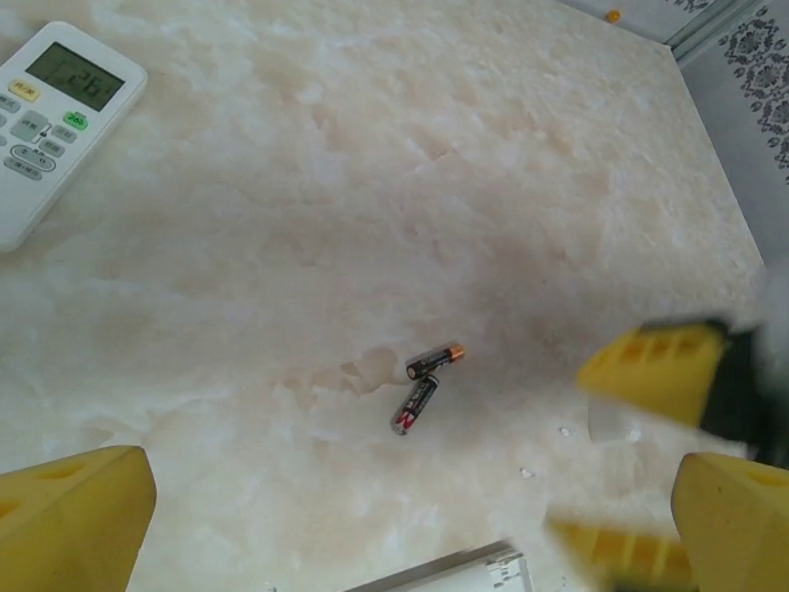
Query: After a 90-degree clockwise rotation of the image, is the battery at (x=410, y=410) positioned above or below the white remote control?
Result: below
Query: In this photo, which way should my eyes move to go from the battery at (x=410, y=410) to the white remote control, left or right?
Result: left
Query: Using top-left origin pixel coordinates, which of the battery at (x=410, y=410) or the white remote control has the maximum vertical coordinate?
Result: the battery
